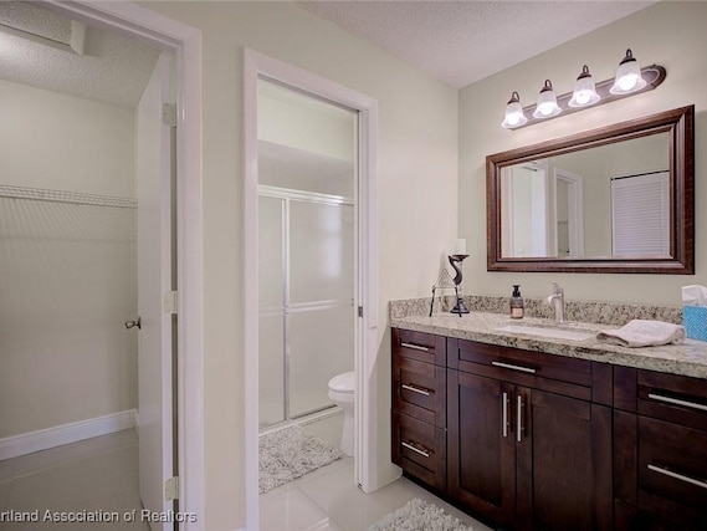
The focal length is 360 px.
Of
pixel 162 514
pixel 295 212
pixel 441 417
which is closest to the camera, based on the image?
pixel 162 514

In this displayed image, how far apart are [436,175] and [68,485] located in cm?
289

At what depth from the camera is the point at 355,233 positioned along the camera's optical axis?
208 centimetres

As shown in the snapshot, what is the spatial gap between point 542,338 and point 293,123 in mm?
2339

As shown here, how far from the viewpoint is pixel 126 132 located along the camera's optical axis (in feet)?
9.58

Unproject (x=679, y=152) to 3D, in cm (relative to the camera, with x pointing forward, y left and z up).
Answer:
(162, -152, 53)

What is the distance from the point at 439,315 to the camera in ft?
7.47

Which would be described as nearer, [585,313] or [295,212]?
[585,313]

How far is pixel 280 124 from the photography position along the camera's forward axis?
277 cm

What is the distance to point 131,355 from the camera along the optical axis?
2.93m

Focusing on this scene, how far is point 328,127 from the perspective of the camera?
3076 millimetres

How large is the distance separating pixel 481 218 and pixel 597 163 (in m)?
0.73

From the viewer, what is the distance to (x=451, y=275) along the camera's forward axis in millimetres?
2495

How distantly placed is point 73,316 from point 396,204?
97.3 inches

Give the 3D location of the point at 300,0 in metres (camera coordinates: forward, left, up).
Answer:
(1.73, 0.25, 1.26)

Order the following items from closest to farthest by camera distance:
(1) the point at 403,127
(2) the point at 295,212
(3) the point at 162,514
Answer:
(3) the point at 162,514 < (1) the point at 403,127 < (2) the point at 295,212

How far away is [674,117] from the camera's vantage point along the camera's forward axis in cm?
162

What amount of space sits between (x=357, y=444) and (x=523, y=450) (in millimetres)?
931

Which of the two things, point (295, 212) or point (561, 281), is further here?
point (295, 212)

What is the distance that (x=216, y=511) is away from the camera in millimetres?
1549

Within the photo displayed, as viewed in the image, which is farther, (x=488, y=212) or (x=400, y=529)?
(x=488, y=212)

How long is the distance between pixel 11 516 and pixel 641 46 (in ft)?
12.8

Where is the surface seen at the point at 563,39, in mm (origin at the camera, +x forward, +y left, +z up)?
(1970, -1178, 1266)
